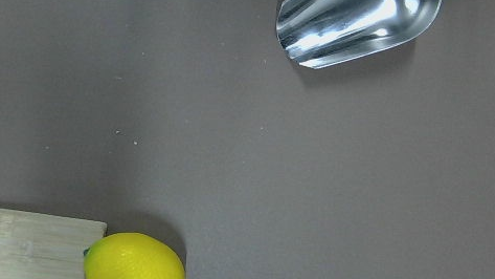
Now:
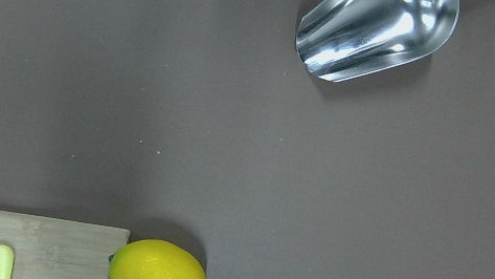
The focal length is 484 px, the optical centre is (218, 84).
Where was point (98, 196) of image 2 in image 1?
[74, 189]
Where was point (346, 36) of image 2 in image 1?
[329, 20]
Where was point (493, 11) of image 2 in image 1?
out of view
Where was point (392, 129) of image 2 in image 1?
[376, 116]
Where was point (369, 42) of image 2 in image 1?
[352, 27]
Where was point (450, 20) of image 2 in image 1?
[433, 4]
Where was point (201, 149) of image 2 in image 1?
[180, 139]
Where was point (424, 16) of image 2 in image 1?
[407, 0]
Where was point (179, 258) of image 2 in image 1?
[156, 251]
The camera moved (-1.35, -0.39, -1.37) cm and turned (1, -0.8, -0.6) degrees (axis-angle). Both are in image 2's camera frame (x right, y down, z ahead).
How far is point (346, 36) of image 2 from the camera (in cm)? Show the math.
In image 1: (329, 20)
Lens distortion: small
Without the rotation = (329, 20) rotated by (-1, 0.8, 0.6) degrees = (337, 30)
Disparity in x = 337 - 346 = -9 px, too small to triangulate
Depth by eye ≈ 45.7 cm
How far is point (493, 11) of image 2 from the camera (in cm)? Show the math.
In image 1: out of view, so can't triangulate
Depth by eye ≈ 48.8 cm
